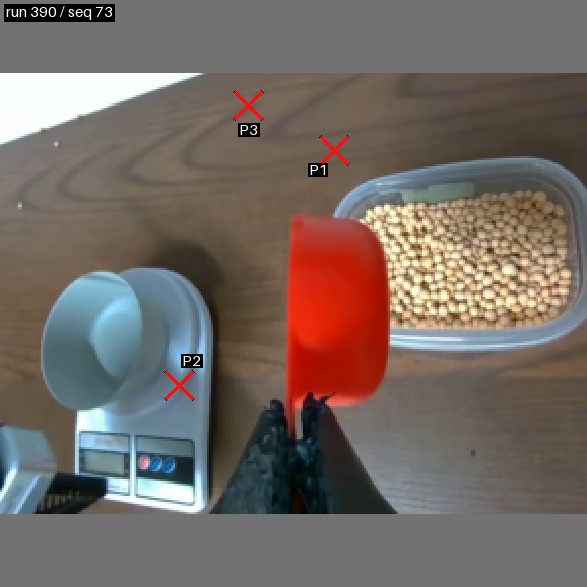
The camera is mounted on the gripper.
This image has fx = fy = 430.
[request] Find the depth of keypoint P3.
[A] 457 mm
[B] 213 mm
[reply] A
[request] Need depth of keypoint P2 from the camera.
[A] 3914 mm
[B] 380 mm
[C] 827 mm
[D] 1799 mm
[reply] B
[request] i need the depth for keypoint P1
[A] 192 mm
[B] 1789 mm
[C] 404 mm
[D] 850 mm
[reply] C
